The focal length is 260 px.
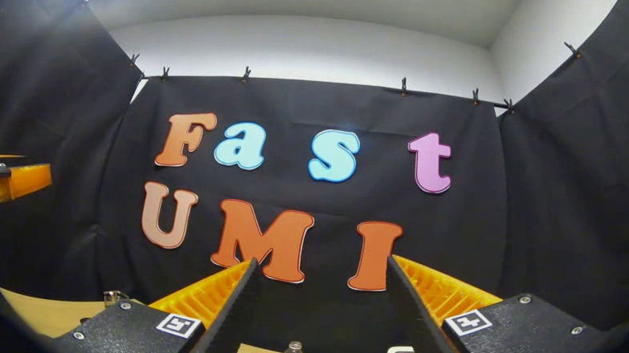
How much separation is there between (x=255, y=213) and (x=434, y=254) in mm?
521

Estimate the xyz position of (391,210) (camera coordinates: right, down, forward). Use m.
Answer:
(0.213, 0.107, 0.703)

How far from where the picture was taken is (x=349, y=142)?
77.3 cm

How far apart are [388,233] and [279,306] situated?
0.377 m

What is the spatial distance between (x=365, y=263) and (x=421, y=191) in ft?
0.919

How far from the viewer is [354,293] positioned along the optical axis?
644 mm

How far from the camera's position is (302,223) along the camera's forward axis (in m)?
0.706

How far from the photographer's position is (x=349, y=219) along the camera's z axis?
70.1 centimetres

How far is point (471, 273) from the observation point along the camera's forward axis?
615mm

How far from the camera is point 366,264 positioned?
654 millimetres

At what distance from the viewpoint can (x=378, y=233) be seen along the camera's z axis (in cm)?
67.8

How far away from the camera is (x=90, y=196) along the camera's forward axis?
0.750m

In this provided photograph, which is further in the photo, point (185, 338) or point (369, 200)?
point (369, 200)

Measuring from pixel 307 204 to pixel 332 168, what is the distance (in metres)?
0.140

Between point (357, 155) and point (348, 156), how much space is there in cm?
2.7

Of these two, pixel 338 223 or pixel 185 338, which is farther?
pixel 338 223

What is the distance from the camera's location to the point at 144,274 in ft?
2.384

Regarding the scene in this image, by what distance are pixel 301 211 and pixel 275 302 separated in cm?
30.2

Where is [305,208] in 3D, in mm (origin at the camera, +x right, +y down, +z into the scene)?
(-23, 97, 718)

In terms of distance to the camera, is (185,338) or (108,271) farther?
(108,271)

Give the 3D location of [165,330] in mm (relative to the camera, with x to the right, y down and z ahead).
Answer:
(-44, 52, 55)
